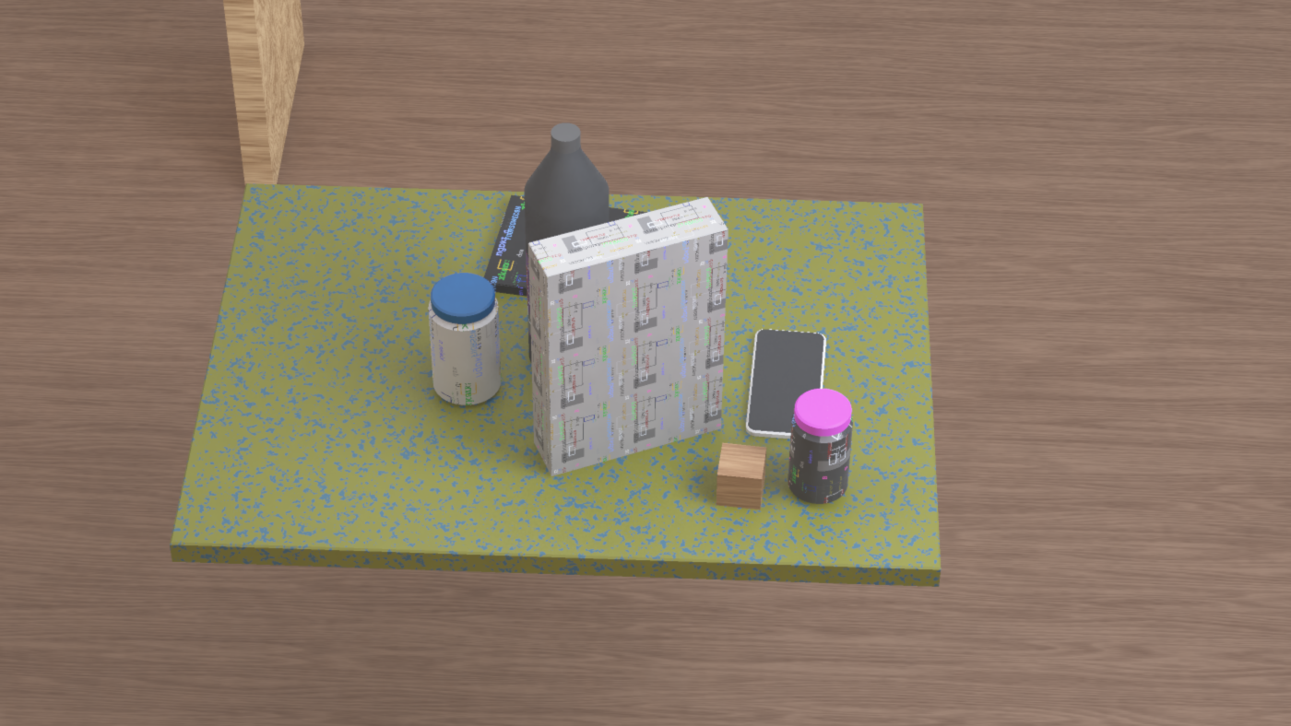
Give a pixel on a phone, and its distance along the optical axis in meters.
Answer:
(782,379), 3.074 meters

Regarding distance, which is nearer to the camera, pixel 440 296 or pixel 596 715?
pixel 440 296

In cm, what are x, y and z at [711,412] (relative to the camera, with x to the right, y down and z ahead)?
(6.9, 5.2, 300.6)

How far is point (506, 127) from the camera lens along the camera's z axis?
4531mm

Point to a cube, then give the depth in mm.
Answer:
(740,475), 2918 mm

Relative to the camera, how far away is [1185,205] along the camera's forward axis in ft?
14.457

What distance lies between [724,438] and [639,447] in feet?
0.304

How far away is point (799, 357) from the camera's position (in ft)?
10.166

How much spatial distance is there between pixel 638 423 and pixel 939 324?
4.323 ft

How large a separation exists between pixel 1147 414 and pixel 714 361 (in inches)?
51.15

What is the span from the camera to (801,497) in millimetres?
2947

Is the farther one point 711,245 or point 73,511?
point 73,511

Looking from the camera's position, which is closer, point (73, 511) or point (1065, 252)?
point (73, 511)

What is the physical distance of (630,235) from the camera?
2.825 meters

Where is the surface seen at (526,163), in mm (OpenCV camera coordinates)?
(-187, -312, 4468)

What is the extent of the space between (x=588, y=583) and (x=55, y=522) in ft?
2.426

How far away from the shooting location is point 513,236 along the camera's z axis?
3230 mm

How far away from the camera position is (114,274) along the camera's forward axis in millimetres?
4277

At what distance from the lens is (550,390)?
2.891 meters
